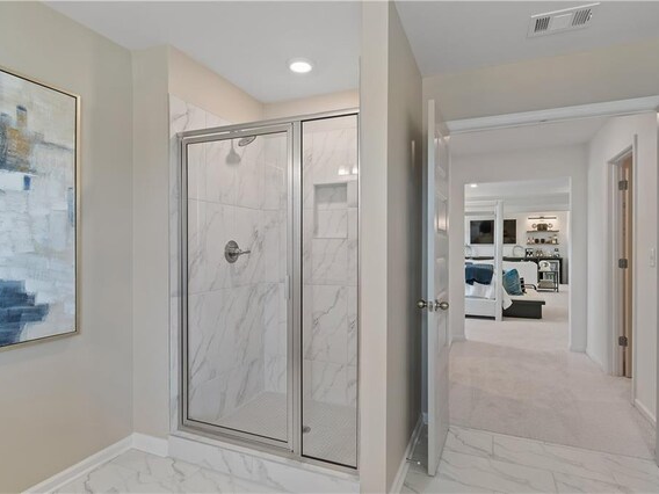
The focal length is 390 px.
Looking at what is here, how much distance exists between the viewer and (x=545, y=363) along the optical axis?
398 cm

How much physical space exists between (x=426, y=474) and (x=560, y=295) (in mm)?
7318

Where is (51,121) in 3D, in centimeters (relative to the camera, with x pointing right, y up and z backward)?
(-138, 63, -193)

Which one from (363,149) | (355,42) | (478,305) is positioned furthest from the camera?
(478,305)

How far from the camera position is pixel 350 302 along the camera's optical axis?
2657 mm

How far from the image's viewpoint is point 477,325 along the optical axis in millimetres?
5553

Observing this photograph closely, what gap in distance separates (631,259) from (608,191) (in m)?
0.69

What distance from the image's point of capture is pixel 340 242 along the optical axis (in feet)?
8.57

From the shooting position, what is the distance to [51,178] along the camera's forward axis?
193cm

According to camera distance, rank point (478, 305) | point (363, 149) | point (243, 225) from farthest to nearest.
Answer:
point (478, 305)
point (243, 225)
point (363, 149)

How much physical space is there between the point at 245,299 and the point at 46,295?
1209mm

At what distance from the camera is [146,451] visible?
7.67ft

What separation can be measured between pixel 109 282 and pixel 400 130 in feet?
6.12

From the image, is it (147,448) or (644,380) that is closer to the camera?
(147,448)

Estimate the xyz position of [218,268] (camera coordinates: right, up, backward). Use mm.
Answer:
(-759, -147, -2645)

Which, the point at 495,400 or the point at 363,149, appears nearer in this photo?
the point at 363,149

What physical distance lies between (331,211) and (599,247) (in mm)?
3162

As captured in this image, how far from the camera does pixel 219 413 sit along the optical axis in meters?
2.53

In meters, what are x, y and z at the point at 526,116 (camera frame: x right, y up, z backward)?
(1.27, 0.84, -2.47)

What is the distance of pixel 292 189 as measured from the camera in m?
2.20

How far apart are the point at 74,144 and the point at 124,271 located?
77 centimetres

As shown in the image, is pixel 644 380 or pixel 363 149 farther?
pixel 644 380

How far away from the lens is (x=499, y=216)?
18.8 ft
